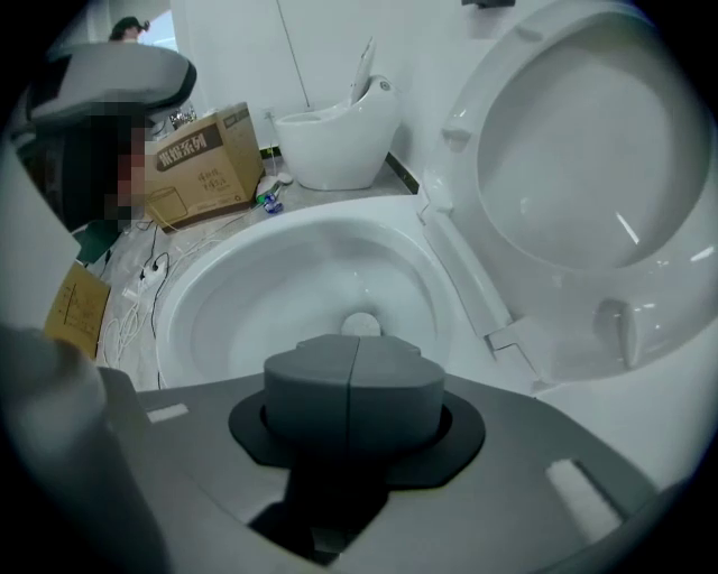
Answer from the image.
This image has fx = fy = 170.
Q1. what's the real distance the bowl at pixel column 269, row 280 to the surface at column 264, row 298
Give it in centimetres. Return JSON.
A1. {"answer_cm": 3.9}

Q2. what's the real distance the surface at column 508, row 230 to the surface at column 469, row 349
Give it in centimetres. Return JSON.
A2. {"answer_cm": 15.6}

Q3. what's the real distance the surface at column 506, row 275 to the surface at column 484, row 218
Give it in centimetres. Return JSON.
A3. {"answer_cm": 6.9}

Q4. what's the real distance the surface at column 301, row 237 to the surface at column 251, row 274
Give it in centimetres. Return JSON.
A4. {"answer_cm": 10.9}

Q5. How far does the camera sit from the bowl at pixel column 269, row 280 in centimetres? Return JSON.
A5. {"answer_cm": 29.4}

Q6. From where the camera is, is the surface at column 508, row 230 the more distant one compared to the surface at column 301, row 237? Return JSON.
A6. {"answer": false}

